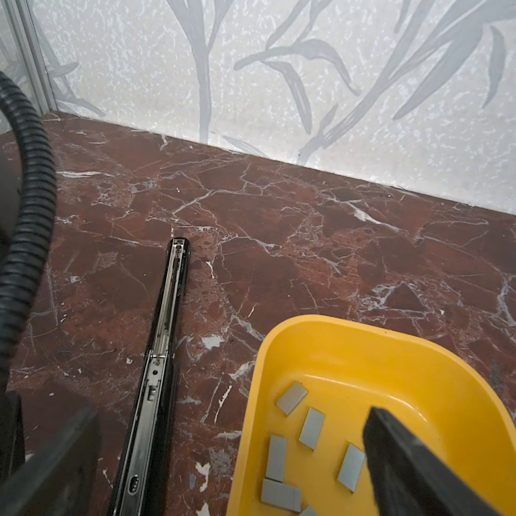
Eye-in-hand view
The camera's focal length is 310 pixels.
Prompt: Sideways adjustment for the yellow tray seen at x=359, y=365 (mm)?
Response: right: 112

Prompt: From the tips of the fingers, how far forward along the approach axis is the yellow tray seen at x=359, y=365 (mm)? Leave out the unit.
Response: 130

